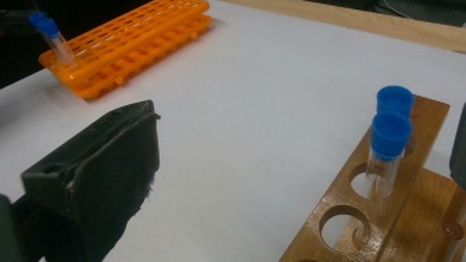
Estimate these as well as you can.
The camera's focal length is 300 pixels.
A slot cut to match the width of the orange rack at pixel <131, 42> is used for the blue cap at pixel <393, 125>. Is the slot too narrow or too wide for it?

too wide

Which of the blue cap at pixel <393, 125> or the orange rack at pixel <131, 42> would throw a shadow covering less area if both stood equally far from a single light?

the blue cap

